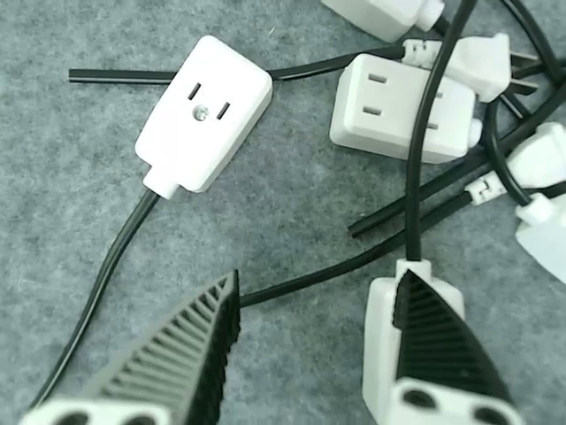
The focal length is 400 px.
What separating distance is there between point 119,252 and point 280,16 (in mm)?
91

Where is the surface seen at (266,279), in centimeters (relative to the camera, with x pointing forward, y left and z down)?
(13.3, 0.3, 2.3)

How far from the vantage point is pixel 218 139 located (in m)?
0.118

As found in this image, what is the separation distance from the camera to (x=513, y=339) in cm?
14.0

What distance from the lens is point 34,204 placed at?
0.127 m

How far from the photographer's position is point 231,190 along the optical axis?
129 millimetres

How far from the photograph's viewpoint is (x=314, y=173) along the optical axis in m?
0.133

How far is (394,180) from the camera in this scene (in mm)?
135

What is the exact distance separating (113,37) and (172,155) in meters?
0.045

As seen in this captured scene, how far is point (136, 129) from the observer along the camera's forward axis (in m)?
0.128

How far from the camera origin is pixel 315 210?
0.437ft

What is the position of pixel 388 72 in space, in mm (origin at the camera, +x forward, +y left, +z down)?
(122, -35, -41)

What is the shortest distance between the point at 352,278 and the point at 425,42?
7.8 cm

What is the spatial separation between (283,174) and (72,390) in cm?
9.8

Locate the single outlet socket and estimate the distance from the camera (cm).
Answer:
[204, 110], 11.8 cm
